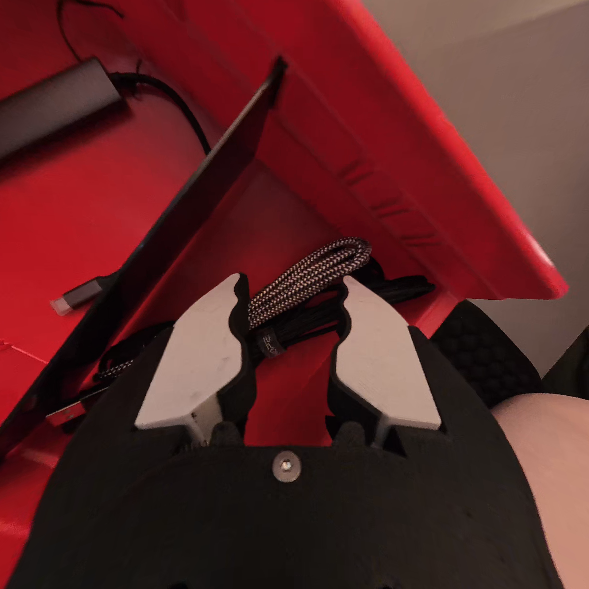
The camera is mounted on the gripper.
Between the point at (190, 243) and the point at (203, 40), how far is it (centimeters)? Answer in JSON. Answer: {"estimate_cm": 9.6}
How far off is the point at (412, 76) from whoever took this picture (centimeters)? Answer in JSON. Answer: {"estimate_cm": 6.9}
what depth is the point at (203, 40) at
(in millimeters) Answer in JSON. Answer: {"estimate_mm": 100}
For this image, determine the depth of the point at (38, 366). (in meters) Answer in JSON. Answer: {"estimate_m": 0.149}
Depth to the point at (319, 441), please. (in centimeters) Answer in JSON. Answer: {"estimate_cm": 15.5}
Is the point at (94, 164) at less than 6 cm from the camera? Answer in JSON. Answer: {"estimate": false}
